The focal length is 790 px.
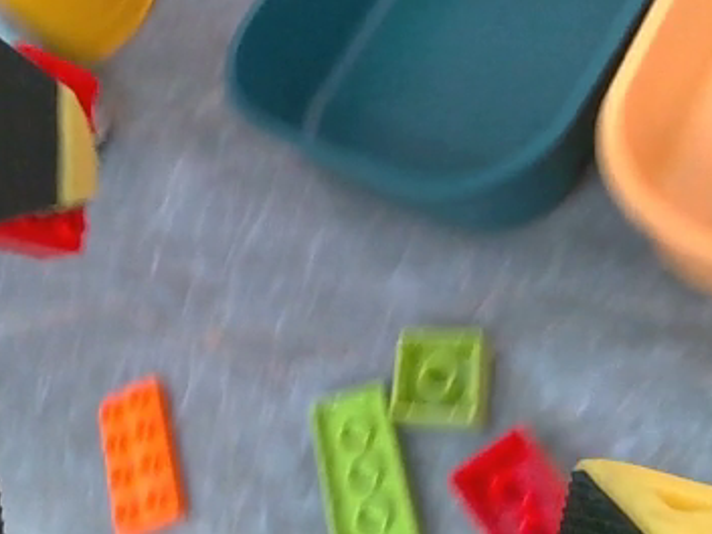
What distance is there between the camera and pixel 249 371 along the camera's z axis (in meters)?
0.360

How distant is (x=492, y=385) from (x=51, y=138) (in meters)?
0.192

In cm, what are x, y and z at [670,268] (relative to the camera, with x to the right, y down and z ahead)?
(11.8, 0.0, 31.1)

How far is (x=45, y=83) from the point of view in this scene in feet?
0.687

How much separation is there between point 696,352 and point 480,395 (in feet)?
0.254

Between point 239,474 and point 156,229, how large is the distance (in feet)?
0.467

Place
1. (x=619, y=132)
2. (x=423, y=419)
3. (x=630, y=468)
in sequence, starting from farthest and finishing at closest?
1. (x=423, y=419)
2. (x=619, y=132)
3. (x=630, y=468)

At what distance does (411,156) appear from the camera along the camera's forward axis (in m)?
0.371

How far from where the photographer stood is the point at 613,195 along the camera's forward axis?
33.0 cm

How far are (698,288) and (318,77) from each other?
202 mm

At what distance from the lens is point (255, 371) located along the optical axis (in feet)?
1.179

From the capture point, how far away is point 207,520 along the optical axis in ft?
1.112

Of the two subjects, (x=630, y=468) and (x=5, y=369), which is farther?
(x=5, y=369)

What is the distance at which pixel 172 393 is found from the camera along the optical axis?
1.215 feet

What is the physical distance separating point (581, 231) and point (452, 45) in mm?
119

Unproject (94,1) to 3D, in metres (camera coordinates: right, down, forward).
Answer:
(-0.161, -0.163, 0.461)

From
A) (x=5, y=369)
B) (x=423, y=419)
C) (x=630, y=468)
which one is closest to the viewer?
(x=630, y=468)

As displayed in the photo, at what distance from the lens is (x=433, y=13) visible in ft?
1.313

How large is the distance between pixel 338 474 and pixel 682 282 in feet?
0.489

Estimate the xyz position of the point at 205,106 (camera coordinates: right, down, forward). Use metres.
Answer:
(-0.086, -0.092, 0.439)

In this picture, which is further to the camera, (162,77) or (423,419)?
(162,77)

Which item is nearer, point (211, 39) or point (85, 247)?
point (85, 247)

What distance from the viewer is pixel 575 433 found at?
0.301 metres
